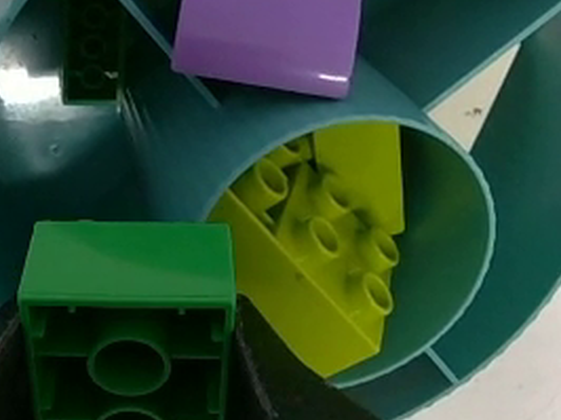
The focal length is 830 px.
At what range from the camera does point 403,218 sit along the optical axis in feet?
0.635

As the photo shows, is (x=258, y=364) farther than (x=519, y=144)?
No

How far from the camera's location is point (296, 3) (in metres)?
0.150

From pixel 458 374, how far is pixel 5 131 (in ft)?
0.457

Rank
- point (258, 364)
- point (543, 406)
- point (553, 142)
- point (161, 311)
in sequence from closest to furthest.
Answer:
point (258, 364), point (161, 311), point (553, 142), point (543, 406)

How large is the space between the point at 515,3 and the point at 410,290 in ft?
0.214

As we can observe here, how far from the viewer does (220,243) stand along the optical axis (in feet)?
0.448

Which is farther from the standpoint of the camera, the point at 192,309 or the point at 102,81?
the point at 102,81

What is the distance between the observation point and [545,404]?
383 millimetres

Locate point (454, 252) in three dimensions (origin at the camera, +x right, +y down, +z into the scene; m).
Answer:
(0.036, 0.009, 0.180)

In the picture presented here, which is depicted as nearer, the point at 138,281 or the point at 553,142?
the point at 138,281

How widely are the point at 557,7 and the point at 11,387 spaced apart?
132mm

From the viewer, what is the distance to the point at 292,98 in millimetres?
155

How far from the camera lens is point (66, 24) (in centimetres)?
21.2

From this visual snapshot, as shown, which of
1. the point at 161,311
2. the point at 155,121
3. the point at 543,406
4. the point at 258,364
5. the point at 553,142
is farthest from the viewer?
the point at 543,406

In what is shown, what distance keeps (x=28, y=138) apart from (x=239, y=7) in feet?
0.344

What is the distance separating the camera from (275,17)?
149 mm

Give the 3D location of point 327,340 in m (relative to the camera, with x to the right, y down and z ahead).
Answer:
(0.009, 0.026, 0.167)

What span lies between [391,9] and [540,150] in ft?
0.176

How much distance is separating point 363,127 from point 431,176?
0.018m

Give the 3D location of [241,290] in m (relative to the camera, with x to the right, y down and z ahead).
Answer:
(-0.008, 0.016, 0.162)

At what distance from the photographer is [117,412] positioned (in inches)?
5.25

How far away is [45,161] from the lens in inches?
9.15
